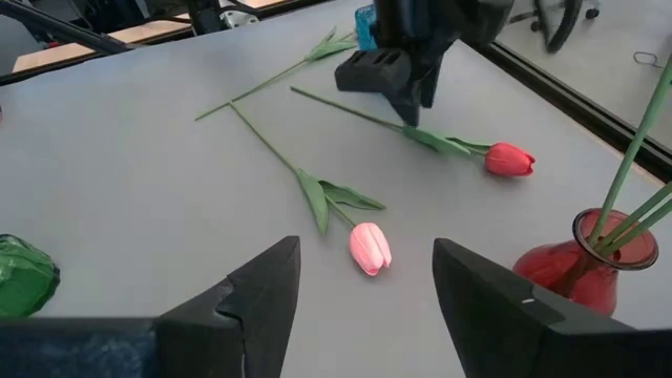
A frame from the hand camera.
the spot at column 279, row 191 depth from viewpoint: 37.3 cm.
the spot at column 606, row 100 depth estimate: 165.1 cm.
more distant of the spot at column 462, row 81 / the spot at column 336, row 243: The spot at column 462, row 81.
